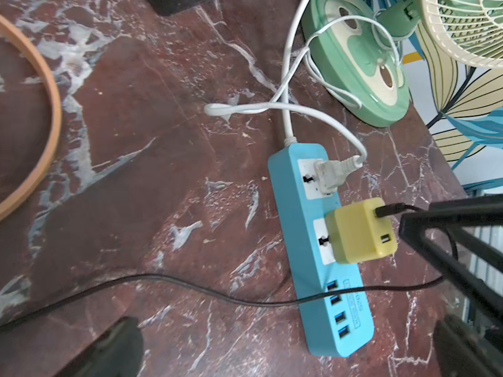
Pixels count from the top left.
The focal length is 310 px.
Operator: Is the right half of the image free of the white plug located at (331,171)?
Robot: no
Operator: Would an arrow drawn from the gripper pointing toward the blue power strip aim to the left or right?
Robot: right
Operator: Seen from the wrist camera, if a straight sideways move brings the gripper against the blue power strip, which side of the blue power strip, right or left, gets touched?
Robot: left
Operator: Sorting detections by x descending, would the white plug come after or before an object sitting exactly at the image centre?
Robot: before
